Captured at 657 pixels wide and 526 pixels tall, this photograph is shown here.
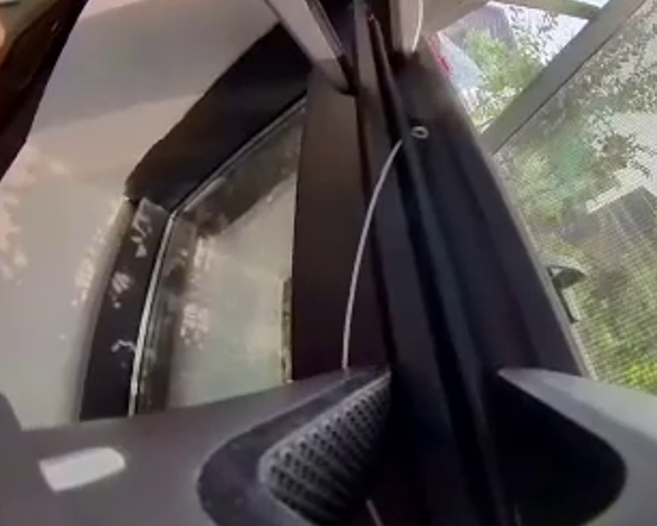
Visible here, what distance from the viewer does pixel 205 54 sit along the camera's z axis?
457 mm

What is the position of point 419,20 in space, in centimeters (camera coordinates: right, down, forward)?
(5.2, -16.5, 17.9)

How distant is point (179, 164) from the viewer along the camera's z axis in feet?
2.141

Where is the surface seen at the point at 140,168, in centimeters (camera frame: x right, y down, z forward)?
(-39.1, -17.5, 65.2)

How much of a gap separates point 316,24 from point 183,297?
2.267 feet

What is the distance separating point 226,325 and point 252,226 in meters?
0.229

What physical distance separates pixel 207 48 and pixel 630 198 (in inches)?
26.21

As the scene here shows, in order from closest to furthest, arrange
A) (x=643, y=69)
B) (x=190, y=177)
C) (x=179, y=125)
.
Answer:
(x=643, y=69) < (x=179, y=125) < (x=190, y=177)

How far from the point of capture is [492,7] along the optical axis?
1.155 feet

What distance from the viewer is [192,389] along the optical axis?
0.724 metres

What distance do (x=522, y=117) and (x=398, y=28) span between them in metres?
0.458

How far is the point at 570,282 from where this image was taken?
1.245 ft

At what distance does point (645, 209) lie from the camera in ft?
0.950

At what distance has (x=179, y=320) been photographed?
0.735 metres

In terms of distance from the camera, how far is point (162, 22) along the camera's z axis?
40.3 centimetres

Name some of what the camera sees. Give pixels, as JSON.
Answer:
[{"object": "bar", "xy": [424, 301]}]

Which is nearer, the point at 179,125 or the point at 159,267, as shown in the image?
the point at 179,125

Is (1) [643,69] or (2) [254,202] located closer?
(1) [643,69]
